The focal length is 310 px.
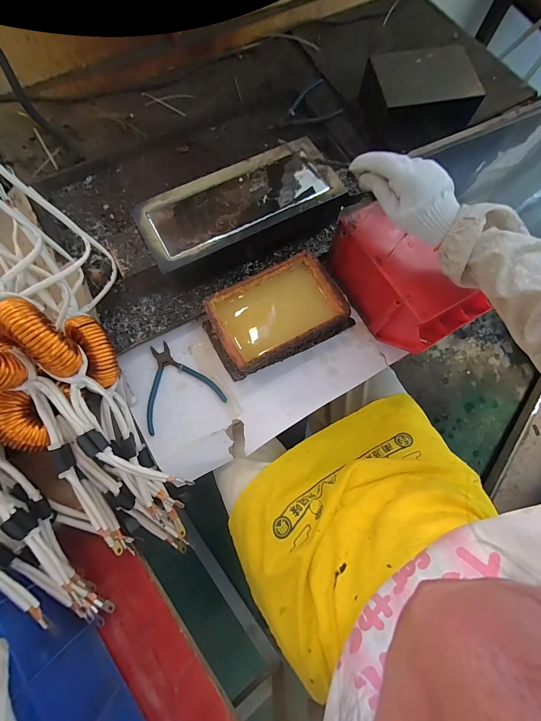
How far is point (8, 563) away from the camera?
0.43 metres

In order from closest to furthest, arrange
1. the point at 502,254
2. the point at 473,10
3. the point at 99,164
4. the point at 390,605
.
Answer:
the point at 390,605
the point at 502,254
the point at 99,164
the point at 473,10

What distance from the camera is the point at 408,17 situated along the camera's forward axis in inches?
32.99

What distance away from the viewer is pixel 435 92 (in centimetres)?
65.3

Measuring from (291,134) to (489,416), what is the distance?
4.400 feet

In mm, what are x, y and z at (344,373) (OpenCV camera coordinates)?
(124, 23, 525)

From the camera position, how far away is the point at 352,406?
0.65 meters

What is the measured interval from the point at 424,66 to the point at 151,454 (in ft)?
3.07

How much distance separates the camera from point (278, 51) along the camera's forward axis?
757mm

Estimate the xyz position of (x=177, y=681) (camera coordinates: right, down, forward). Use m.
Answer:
(-0.139, 0.480, 0.469)

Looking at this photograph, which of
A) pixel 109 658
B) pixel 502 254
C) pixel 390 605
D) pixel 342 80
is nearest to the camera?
pixel 390 605

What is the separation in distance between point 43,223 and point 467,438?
1520 mm

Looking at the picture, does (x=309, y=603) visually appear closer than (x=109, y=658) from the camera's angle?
Yes

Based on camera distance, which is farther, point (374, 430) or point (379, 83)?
point (379, 83)

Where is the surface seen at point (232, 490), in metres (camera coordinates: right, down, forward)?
(-0.063, 0.215, 0.520)

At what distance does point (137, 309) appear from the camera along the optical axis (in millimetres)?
553

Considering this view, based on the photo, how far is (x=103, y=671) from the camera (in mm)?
442

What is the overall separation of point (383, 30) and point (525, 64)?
0.58 metres

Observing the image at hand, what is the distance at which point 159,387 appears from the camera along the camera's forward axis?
51.4 cm

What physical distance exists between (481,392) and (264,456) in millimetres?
1247

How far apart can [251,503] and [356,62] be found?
1025 mm

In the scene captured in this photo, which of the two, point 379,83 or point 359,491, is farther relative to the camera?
point 379,83

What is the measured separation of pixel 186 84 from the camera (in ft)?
2.42
